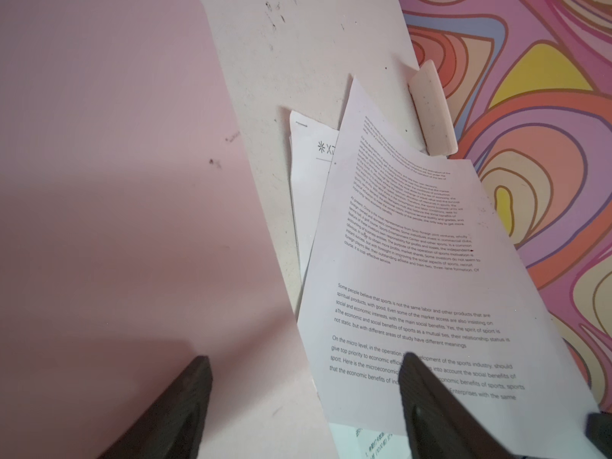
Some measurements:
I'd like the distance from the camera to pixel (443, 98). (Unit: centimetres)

33 centimeters

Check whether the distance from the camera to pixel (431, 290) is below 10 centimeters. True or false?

False

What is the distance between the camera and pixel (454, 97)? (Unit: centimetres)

47 centimeters

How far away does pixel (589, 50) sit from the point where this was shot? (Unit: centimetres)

35 centimeters

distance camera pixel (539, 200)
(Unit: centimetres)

44 centimeters

